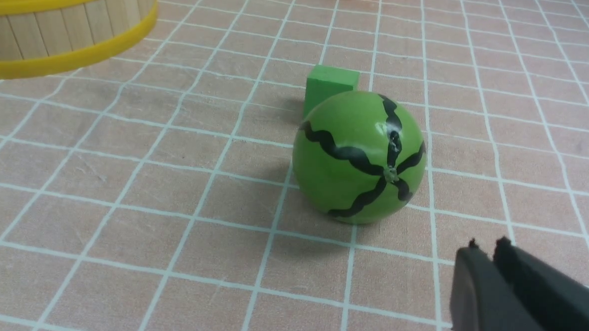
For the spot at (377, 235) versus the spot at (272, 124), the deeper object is the spot at (272, 124).
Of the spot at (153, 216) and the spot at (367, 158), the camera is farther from the spot at (153, 216).
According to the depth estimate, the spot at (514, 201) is 304 mm from the camera.
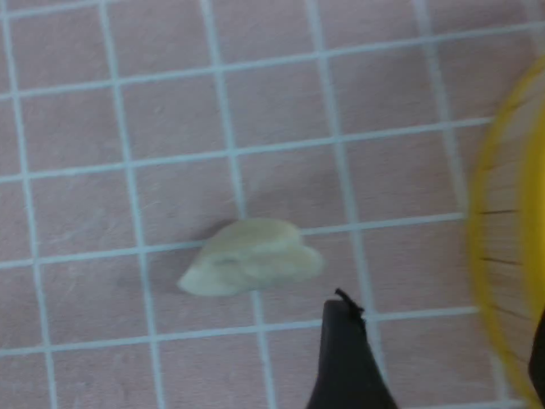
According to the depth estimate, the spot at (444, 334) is 224 mm from the camera.
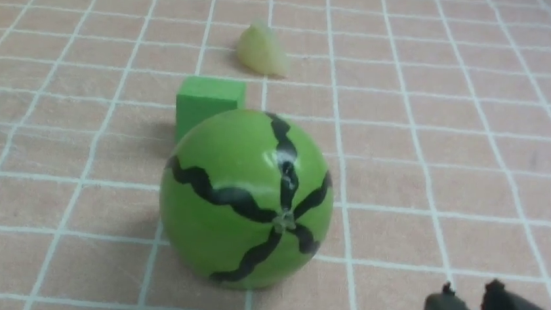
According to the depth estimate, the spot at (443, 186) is 352 mm from the camera.
